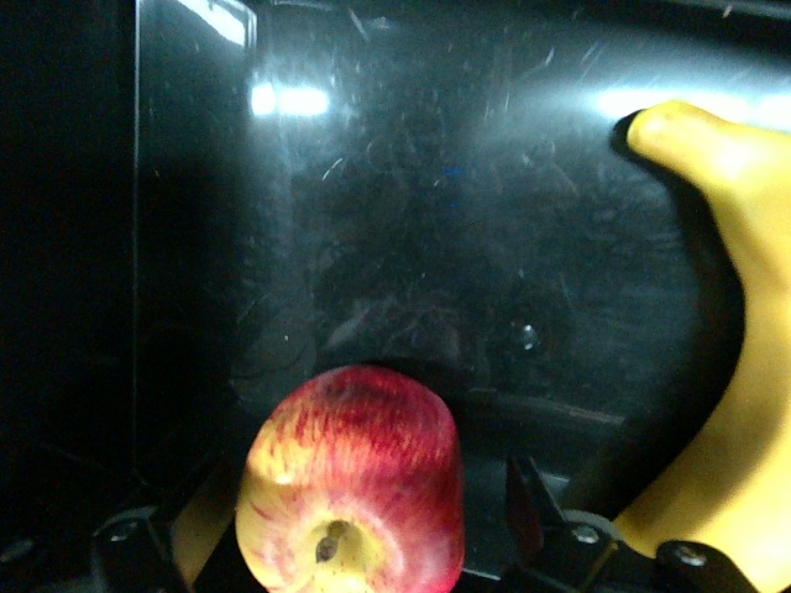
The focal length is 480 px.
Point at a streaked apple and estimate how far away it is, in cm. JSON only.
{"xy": [350, 503], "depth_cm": 12.2}
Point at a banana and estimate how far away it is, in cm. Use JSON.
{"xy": [721, 497], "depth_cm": 14.1}
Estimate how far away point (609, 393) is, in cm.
17.1
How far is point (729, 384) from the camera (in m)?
0.155
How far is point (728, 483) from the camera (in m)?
0.141
